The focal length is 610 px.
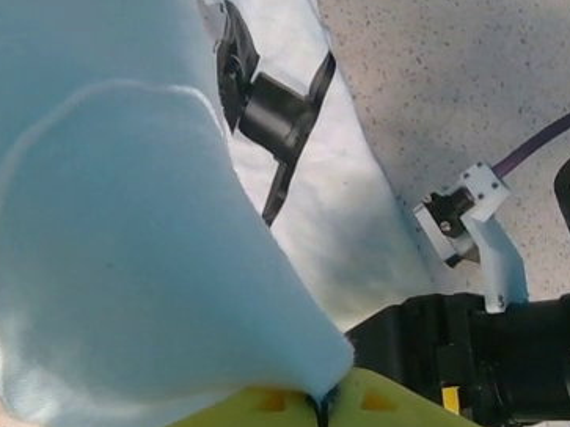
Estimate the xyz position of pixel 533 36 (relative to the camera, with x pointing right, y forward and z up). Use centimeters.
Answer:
(18.8, 44.8, 13.4)

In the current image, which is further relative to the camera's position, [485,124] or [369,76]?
[485,124]

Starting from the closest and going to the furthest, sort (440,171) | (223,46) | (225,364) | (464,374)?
1. (225,364)
2. (464,374)
3. (223,46)
4. (440,171)

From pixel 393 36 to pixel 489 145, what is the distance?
107 mm

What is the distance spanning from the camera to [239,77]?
0.329 metres

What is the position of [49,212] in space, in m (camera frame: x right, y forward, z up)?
(-0.064, 0.170, 0.000)

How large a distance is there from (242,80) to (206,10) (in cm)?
4.2

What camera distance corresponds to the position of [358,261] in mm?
382

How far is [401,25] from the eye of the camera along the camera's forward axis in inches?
15.58

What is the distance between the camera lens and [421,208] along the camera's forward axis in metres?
0.332

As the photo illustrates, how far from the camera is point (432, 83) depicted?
407 millimetres

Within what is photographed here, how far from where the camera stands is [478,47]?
1.391 feet

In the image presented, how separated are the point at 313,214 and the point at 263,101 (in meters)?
0.075

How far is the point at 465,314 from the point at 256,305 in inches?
7.83

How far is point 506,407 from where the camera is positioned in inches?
11.13

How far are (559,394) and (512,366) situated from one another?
0.074ft

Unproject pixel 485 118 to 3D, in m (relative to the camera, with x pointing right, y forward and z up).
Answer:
(0.144, 0.429, 0.068)

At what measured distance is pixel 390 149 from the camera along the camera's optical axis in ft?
1.292

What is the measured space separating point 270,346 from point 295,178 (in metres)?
0.272

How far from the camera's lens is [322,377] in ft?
0.282

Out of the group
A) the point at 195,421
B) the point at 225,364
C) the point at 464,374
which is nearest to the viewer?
the point at 195,421

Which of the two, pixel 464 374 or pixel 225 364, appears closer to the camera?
pixel 225 364

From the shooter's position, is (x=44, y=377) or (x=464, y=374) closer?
(x=44, y=377)
